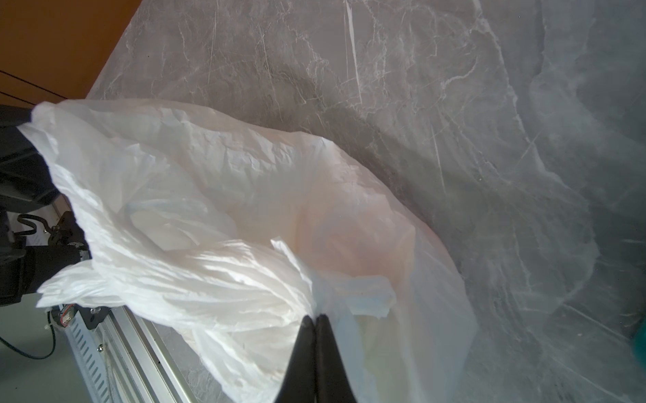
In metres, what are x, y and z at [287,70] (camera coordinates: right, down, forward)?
(-0.048, -0.164, 0.305)

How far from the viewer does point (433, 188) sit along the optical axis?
230 millimetres

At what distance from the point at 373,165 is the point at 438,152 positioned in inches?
2.54

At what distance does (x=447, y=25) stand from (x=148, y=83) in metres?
0.464

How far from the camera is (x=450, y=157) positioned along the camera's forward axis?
229 millimetres

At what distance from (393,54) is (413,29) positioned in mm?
33

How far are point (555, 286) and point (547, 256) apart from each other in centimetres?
2.2

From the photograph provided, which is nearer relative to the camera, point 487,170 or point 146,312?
point 146,312

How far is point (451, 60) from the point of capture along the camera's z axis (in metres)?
0.242

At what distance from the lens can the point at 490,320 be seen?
0.201m

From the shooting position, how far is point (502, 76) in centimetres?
22.5

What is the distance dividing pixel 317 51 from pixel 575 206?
301 mm

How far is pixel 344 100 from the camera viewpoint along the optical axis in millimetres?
273

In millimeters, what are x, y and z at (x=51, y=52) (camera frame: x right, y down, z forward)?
(-514, -263, 416)

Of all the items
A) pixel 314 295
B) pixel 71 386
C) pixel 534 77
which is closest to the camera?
pixel 314 295

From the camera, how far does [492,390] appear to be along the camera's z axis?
0.638ft

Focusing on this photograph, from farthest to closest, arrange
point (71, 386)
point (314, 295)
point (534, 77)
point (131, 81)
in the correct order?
point (131, 81) > point (71, 386) > point (534, 77) > point (314, 295)

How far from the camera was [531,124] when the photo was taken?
0.213m

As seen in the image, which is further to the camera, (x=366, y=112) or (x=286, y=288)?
(x=366, y=112)

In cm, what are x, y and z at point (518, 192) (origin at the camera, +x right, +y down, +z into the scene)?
(17.2, -0.8, 20.8)

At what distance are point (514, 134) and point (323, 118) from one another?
0.623 feet

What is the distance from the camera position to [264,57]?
0.321 meters

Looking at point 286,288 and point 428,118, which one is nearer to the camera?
point 286,288
